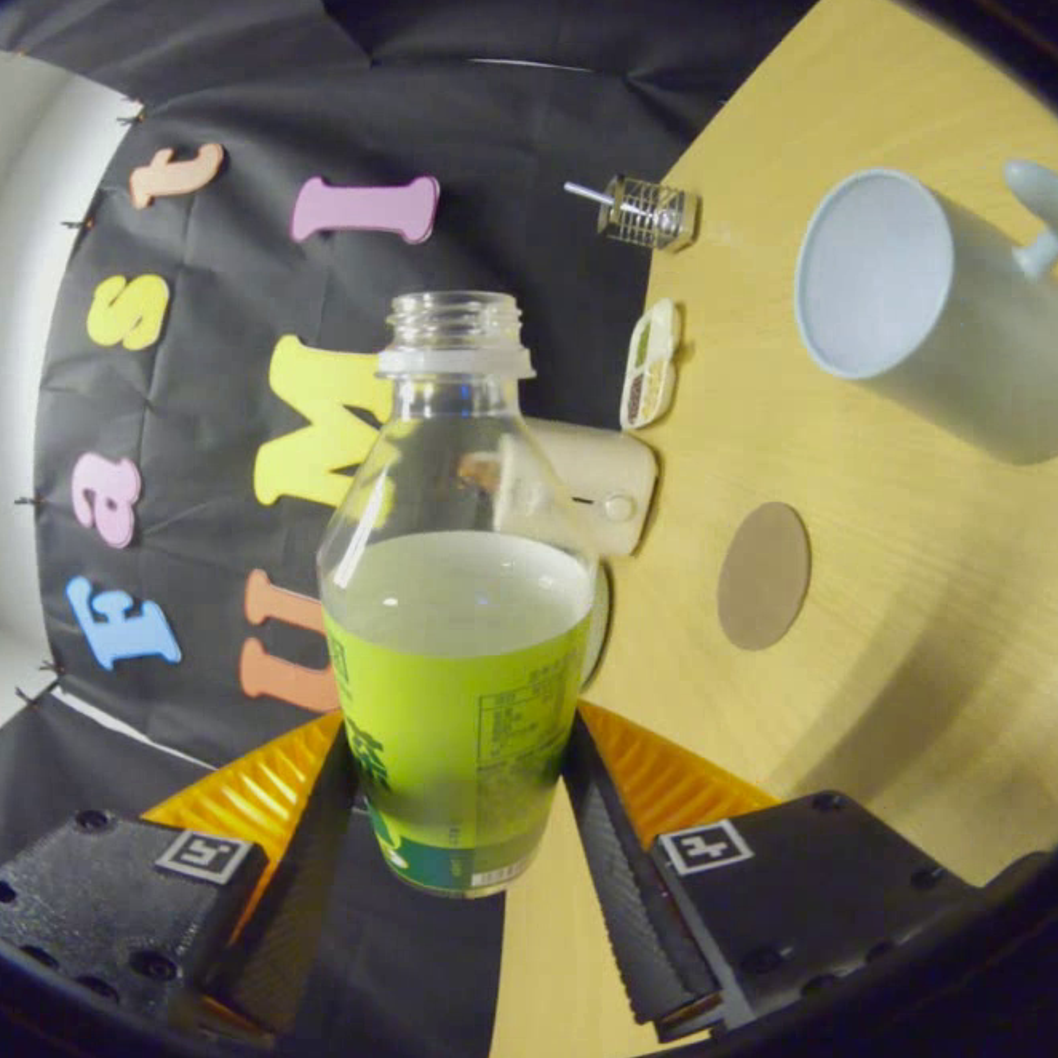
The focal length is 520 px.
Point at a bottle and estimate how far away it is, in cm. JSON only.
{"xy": [453, 563], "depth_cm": 9.1}
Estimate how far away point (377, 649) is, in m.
0.09
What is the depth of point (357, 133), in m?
0.71
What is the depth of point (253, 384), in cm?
85.2
